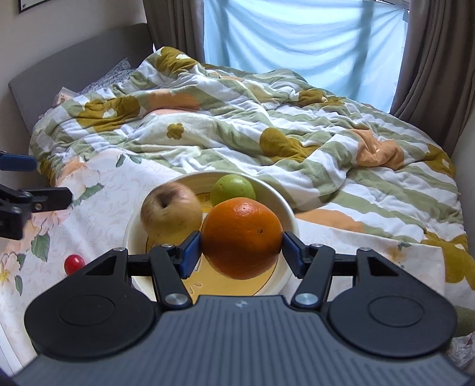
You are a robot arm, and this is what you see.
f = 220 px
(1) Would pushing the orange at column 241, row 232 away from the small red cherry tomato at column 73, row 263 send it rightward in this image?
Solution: yes
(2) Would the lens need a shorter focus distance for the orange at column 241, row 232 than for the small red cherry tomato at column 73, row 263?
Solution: yes
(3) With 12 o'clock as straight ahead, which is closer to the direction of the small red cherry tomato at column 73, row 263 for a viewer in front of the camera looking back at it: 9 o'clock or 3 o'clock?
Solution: 3 o'clock
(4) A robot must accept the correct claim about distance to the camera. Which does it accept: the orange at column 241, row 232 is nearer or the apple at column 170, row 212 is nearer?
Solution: the orange is nearer
